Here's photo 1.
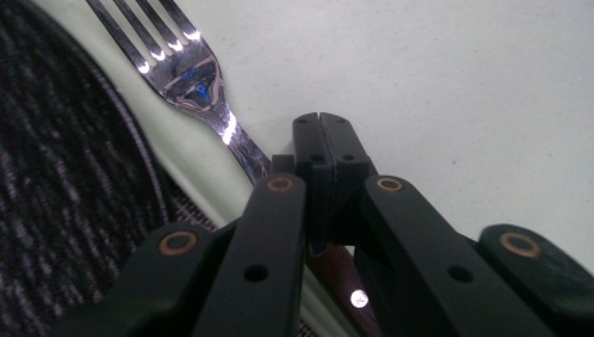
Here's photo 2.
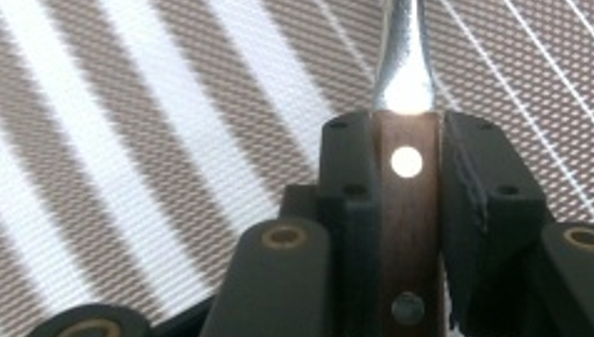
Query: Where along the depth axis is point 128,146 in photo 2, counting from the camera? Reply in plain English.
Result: Roughly 13cm from the viewpoint.
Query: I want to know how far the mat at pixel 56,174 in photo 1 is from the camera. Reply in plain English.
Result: Its depth is about 9cm.
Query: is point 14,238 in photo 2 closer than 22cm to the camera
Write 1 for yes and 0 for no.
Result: 1
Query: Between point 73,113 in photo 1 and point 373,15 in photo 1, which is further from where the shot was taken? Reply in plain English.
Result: Looks like point 373,15 in photo 1.
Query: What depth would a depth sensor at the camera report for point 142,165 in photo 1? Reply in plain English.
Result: Approximately 9cm.
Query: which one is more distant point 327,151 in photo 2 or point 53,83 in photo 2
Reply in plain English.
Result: Point 53,83 in photo 2, by depth.
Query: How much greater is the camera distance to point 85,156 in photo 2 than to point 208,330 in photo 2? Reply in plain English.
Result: Something like 7cm.
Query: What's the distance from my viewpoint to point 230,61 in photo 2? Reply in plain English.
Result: The camera is 13cm from point 230,61 in photo 2.
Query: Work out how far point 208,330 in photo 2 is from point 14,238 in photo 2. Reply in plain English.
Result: It's about 8cm.
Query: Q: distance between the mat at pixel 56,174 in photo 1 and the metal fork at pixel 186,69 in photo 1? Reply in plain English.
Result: About 5cm.
